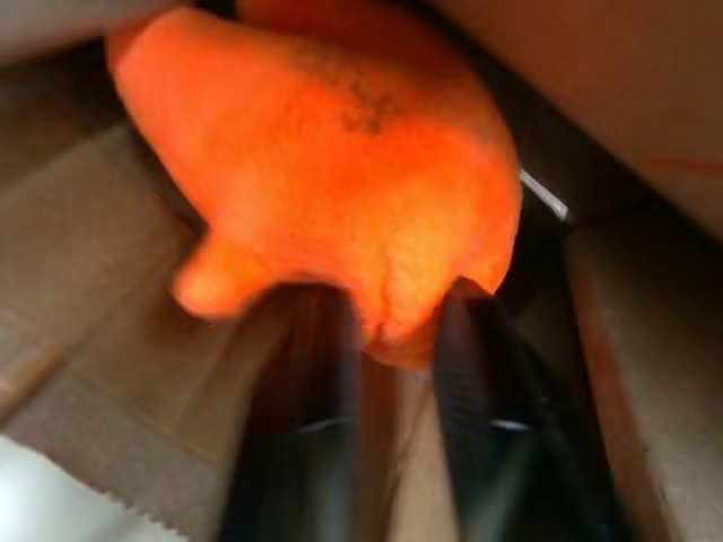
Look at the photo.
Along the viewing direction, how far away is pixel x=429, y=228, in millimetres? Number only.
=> 83
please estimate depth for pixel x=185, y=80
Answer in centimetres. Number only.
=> 9.9
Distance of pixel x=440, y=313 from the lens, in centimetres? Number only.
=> 8.4
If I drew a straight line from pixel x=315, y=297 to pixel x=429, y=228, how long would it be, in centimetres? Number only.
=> 2.4
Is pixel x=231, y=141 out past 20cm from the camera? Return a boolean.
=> false
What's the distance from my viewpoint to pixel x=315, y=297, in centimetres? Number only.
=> 8.0
